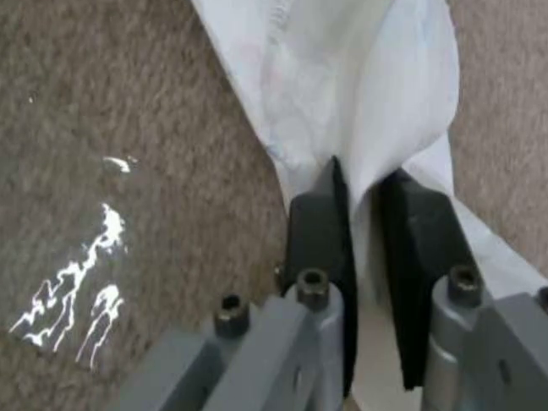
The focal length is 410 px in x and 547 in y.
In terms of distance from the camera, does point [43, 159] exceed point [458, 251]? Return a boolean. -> True
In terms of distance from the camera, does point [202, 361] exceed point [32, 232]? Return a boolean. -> False
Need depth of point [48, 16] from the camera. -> 4.9 in
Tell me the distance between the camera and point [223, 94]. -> 5.5 in
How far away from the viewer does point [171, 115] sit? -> 5.3 in
